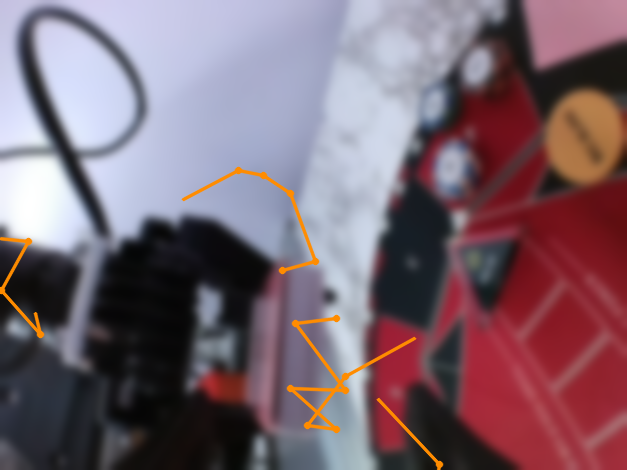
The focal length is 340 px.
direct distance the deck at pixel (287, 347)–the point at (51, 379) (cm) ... 496.6
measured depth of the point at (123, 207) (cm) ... 64.9
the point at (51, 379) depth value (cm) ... 327.3
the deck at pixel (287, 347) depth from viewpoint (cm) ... 11.1
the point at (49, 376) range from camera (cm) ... 328.1
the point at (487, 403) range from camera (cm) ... 17.0
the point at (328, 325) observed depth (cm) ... 44.0
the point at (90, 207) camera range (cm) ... 7.6
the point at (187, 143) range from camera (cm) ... 59.5
